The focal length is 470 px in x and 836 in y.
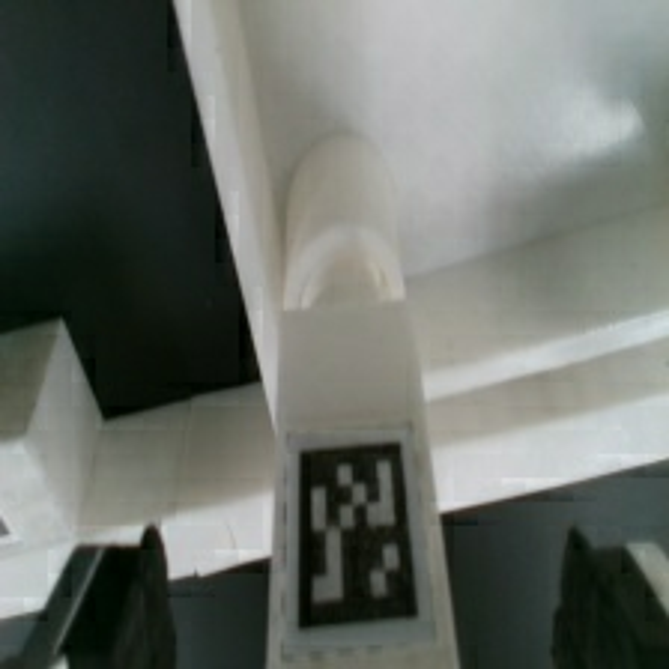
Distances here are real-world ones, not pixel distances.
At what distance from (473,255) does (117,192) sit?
0.362 ft

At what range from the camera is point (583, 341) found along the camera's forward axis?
5.63 inches

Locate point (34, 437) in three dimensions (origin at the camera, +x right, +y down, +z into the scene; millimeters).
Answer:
(-88, 18, 137)

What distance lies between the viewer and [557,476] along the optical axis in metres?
0.157

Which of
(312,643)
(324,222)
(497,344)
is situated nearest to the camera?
(312,643)

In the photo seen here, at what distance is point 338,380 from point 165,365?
9.3cm

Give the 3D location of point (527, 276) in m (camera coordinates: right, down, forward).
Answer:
(0.060, -0.010, 0.151)

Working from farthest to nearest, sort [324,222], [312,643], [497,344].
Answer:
[497,344], [324,222], [312,643]

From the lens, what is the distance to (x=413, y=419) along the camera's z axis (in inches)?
3.58

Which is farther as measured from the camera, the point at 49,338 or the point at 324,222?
the point at 49,338

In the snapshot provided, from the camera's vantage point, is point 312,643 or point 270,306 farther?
point 270,306

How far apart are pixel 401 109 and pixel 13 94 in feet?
0.344

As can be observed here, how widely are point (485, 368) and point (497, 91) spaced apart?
0.151 feet

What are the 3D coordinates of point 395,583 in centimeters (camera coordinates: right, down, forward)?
(0.9, 2.4, 7.8)

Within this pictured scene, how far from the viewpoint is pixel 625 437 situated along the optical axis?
151 millimetres

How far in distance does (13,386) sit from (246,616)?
0.122 meters

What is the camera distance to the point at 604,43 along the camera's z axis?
128mm

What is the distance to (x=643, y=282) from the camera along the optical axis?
14.5 cm

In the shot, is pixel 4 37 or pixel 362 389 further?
pixel 4 37

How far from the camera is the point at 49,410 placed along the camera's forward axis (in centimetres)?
14.5

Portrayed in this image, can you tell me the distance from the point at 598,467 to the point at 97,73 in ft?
0.541

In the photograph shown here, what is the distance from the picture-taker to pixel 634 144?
0.142m

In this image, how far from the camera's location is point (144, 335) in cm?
16.0
